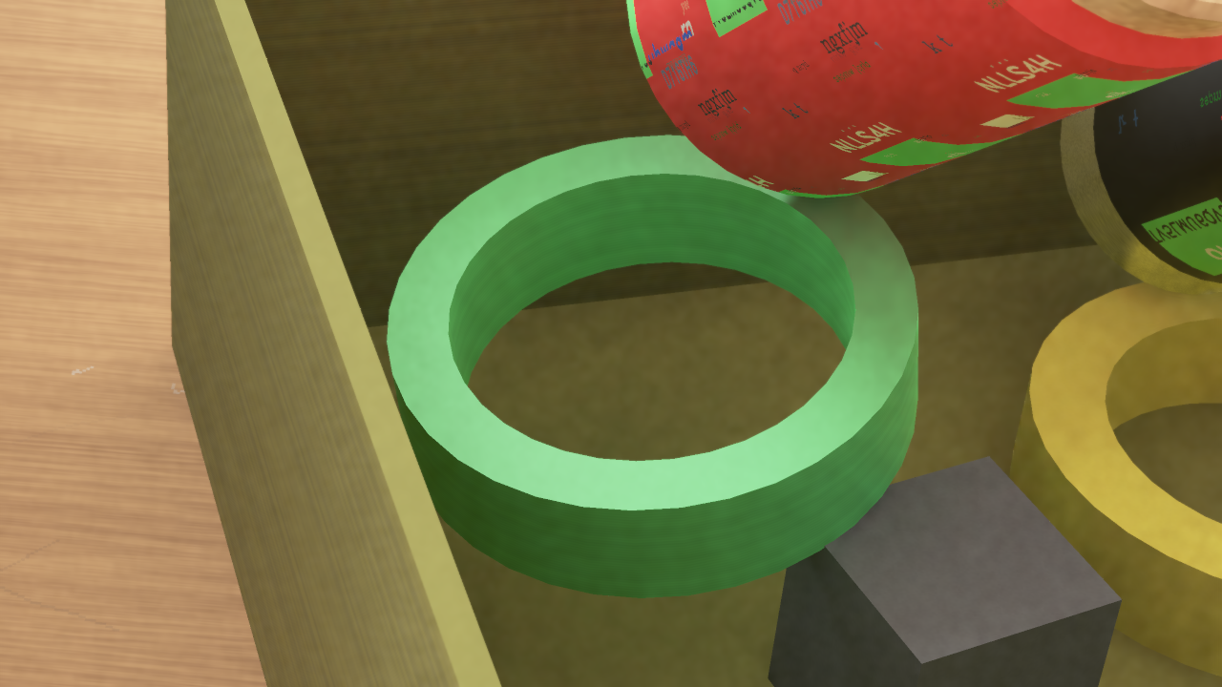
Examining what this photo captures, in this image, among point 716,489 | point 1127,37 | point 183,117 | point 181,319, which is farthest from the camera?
point 181,319

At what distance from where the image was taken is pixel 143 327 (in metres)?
0.588

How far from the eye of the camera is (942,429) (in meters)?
0.579

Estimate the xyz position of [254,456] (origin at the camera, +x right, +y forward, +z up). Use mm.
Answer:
(-66, 486, -21)

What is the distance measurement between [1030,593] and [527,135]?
16.2cm

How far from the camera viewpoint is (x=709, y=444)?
0.568 metres

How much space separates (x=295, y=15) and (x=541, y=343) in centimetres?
9.9

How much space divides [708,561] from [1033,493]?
0.344 ft

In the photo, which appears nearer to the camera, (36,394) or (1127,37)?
(1127,37)

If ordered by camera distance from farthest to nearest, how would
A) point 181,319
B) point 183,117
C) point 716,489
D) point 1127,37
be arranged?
point 181,319, point 183,117, point 716,489, point 1127,37

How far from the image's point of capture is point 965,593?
0.473m

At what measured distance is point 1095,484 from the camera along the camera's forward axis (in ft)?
1.740

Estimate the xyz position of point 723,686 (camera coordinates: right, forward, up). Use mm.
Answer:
(22, 510, -66)

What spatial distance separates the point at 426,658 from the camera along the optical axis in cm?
35.7

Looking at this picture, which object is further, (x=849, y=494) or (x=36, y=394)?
(x=36, y=394)

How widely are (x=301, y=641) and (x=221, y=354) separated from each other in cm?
7.6

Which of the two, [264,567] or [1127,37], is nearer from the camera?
[1127,37]

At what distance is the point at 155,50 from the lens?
2.233 ft

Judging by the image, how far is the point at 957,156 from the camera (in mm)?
471

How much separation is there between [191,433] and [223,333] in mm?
61

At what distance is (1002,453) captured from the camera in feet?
1.883

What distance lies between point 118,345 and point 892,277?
0.604 ft

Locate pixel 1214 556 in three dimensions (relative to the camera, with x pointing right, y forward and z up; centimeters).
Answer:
(11.8, 51.6, -4.2)
